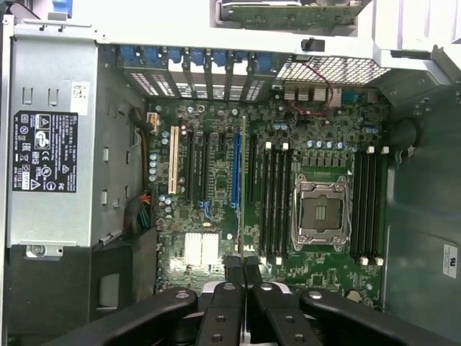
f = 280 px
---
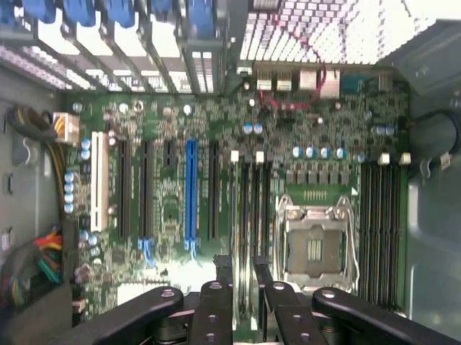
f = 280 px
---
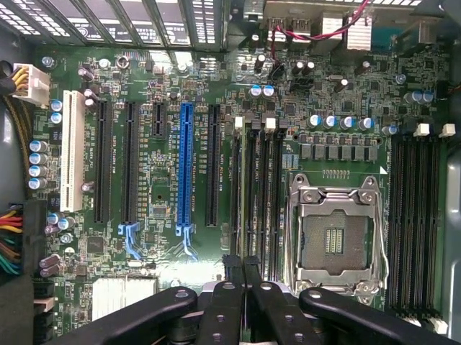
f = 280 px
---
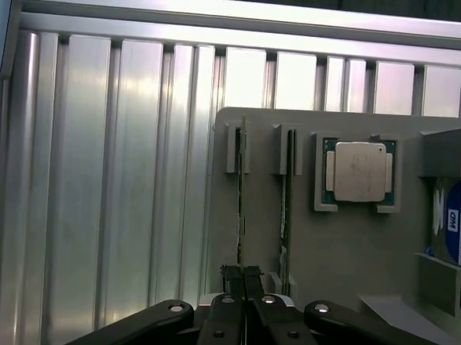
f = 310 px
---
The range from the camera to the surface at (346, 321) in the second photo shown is 9.3 centimetres.
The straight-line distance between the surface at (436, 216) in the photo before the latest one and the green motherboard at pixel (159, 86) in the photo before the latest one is 24.0 centimetres.
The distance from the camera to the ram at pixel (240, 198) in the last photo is 22.7 centimetres.
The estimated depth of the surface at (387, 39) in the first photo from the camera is 40.4 centimetres.
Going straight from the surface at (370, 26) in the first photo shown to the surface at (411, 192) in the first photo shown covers 24.2 centimetres.
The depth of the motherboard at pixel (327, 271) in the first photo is 38.4 centimetres.
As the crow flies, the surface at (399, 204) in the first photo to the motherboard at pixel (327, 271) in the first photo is 12.8 centimetres.
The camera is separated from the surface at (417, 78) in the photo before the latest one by 22.4 centimetres.
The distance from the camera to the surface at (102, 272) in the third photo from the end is 26.1 centimetres.
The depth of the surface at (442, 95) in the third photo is 22.5 centimetres.
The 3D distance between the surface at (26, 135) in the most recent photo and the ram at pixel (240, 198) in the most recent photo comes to 16.8 centimetres.
